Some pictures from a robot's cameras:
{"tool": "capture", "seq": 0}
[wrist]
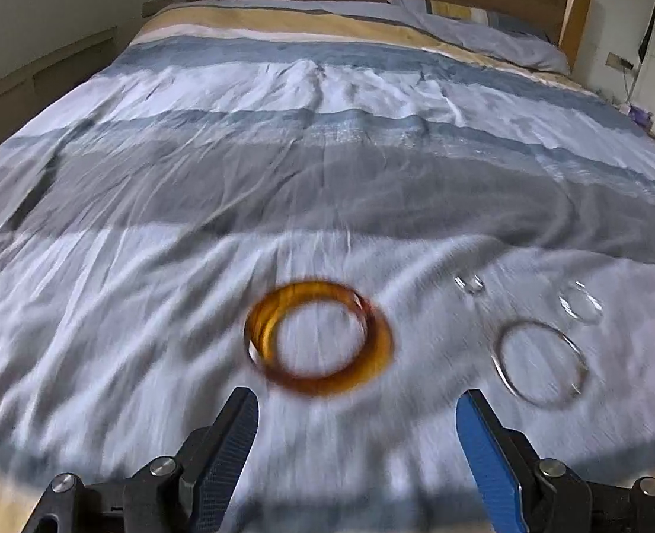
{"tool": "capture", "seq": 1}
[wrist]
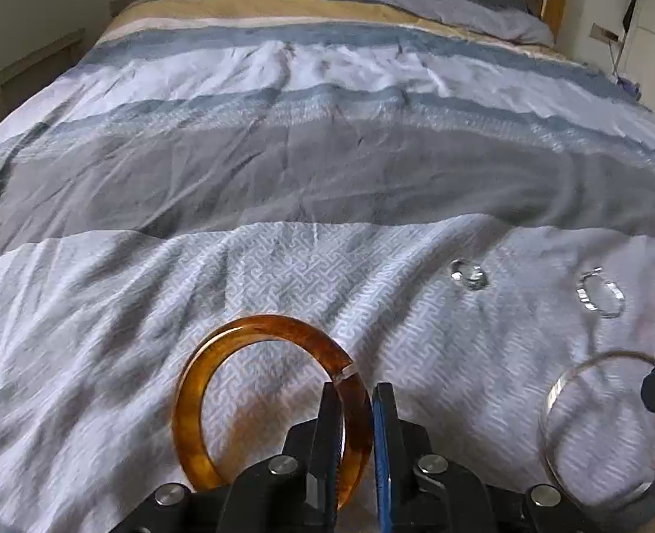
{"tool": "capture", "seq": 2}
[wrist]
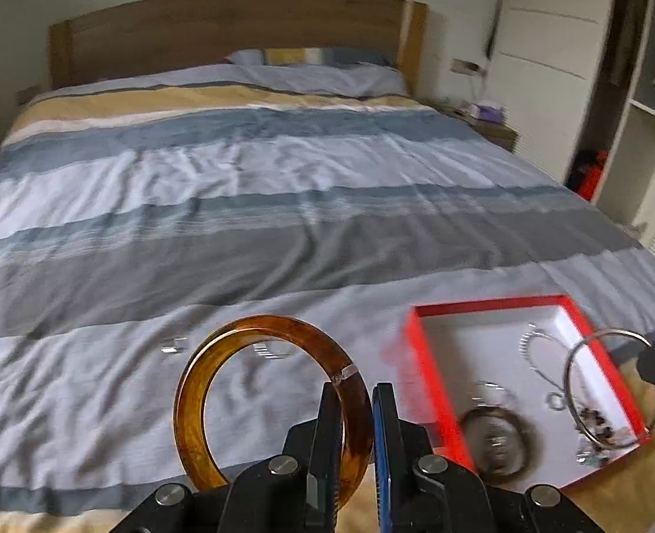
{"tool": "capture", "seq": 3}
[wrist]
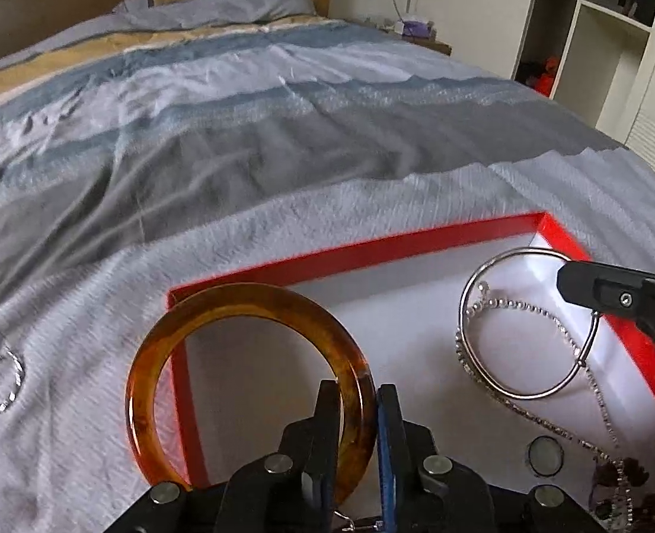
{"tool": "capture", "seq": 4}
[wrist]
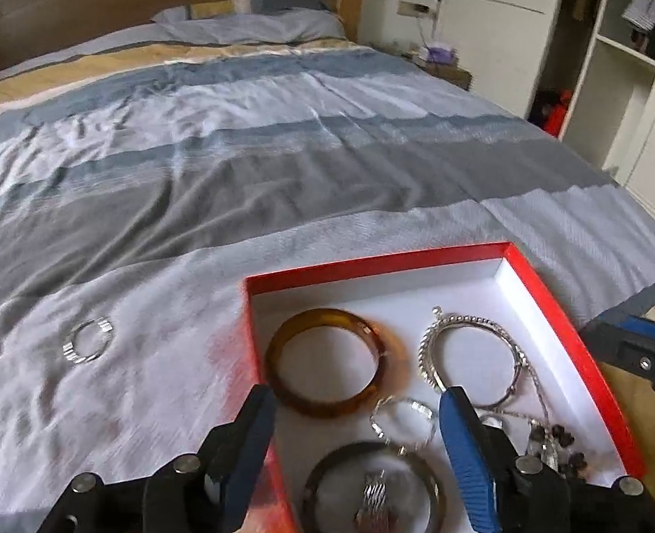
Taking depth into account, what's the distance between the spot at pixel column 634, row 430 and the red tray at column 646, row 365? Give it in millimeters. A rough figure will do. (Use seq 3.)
Estimated: 38 mm.

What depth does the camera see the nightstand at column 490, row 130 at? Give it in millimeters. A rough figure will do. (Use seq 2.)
Its depth is about 1665 mm.

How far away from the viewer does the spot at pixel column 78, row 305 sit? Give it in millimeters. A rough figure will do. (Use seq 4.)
Depth: 243 mm.

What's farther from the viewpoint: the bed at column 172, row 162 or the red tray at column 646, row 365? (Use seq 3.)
Probably the bed.

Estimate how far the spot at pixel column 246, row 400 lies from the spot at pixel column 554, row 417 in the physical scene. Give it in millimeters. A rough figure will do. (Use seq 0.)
roughly 173 mm

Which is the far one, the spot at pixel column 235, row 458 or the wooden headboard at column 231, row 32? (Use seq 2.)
Looks like the wooden headboard at column 231, row 32.

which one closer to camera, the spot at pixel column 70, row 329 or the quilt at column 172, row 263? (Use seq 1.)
The spot at pixel column 70, row 329 is nearer.

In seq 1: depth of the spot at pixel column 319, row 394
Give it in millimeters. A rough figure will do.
I'd say 144 mm.

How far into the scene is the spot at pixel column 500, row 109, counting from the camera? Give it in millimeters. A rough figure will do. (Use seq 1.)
412 mm, roughly.

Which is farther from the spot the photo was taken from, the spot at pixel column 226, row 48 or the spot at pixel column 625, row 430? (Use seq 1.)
The spot at pixel column 226, row 48 sits farther back.

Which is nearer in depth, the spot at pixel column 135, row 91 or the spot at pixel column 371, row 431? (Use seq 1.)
The spot at pixel column 371, row 431 sits closer.

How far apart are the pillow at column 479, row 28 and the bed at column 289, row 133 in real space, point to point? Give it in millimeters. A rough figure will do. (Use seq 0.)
Approximately 1261 mm.

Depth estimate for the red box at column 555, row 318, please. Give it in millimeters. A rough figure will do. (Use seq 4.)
222 mm or so.

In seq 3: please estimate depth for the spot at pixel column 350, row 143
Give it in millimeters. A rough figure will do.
I'd estimate 305 mm.

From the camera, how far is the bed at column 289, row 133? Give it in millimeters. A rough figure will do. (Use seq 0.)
About 404 mm from the camera.

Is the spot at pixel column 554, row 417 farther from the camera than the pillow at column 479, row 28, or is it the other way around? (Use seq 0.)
the pillow at column 479, row 28

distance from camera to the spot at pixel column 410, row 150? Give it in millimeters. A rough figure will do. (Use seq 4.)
It's 462 mm away.

